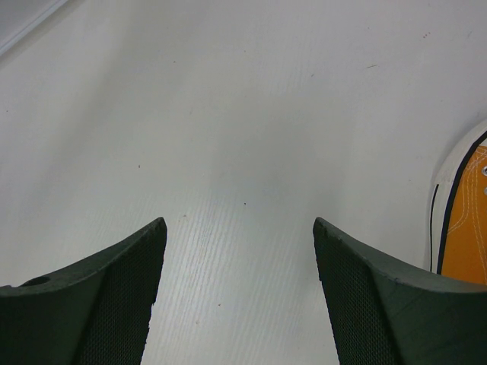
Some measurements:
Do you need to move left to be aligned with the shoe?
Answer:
no
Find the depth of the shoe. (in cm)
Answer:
24.3 centimeters
